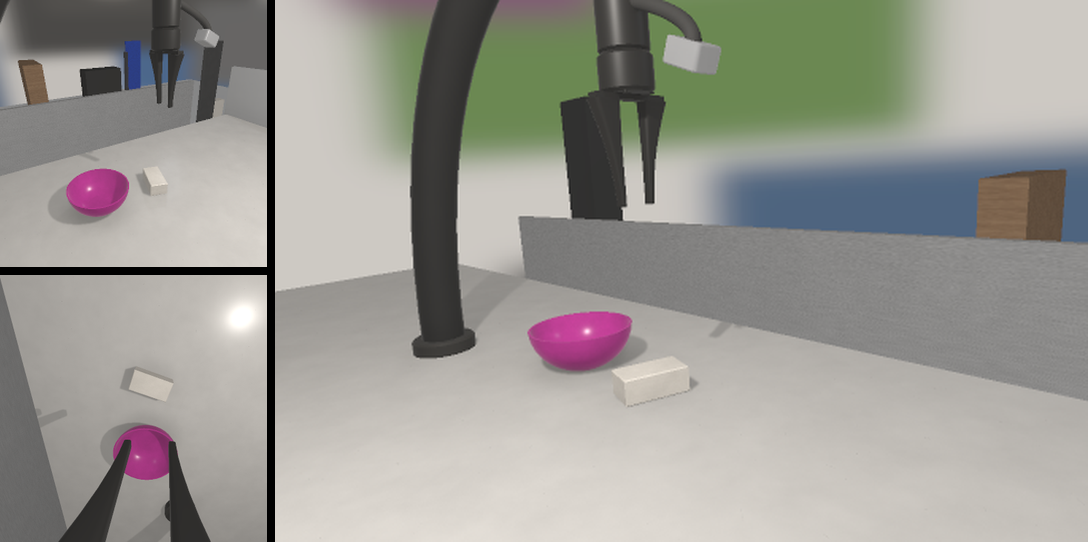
Input: Checking: how far is the point at column 34, row 386 from my camera right now? Round it.
Output: Maybe 0.39 m.
Input: Checking: how far is the bowl near column 145, row 451 from my camera right now? Round it.
Output: Maybe 0.42 m.
Input: Checking: how far is the block near column 150, row 384 from my camera right now? Round it.
Output: Maybe 0.31 m.
Input: Checking: how far is the point at column 156, row 441 from my camera right now? Round it.
Output: Maybe 0.40 m.
Input: Checking: how far is the point at column 244, row 439 from my camera right now? Round it.
Output: Maybe 0.37 m.
